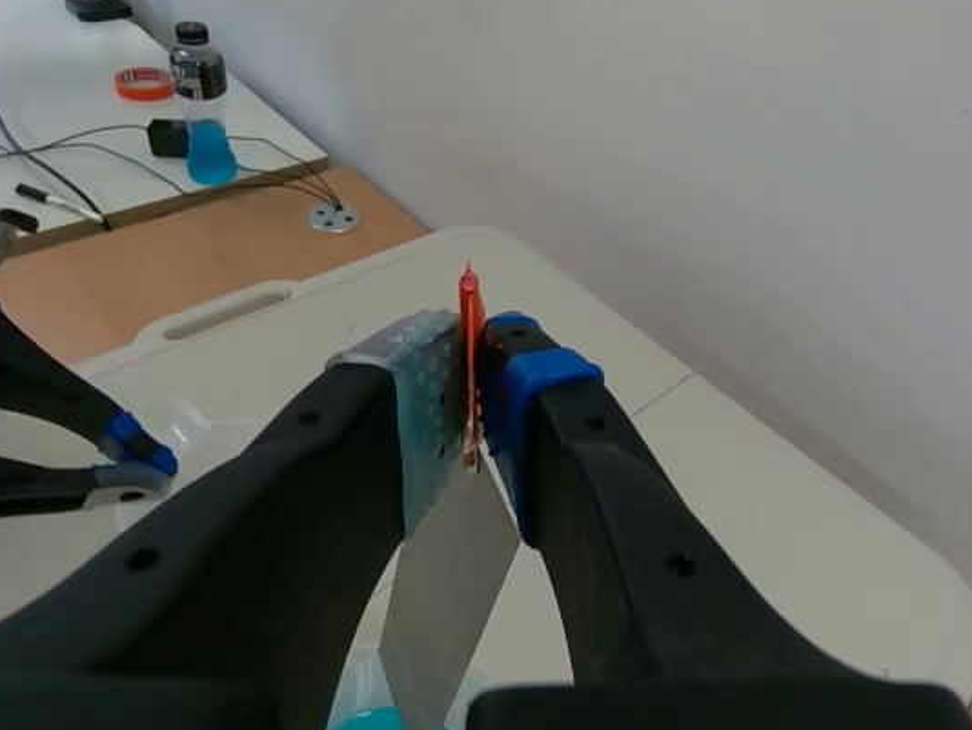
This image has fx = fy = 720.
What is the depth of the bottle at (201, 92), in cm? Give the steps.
Actual size ~ 22.5 cm
Edge pixels: (190, 23), (217, 182)
Apparent size = sqrt((217 - 190)**2 + (182 - 23)**2) = 161 px
Distance = focal length * actual size / apparent size = 720 * 22.5 / 161 = 100.6 cm
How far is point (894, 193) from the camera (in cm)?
56.0
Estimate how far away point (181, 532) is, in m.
0.066
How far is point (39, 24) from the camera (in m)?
1.336
